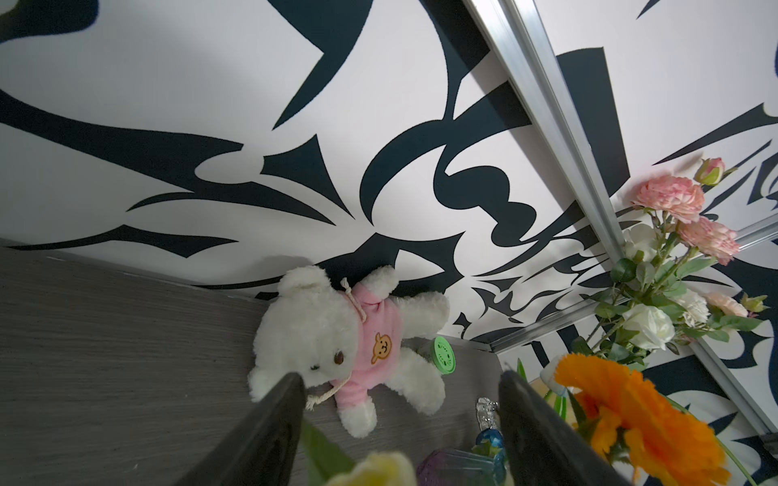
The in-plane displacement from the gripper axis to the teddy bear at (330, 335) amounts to 3 inches to the left and 6 inches down.
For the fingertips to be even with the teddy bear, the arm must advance 7 inches.
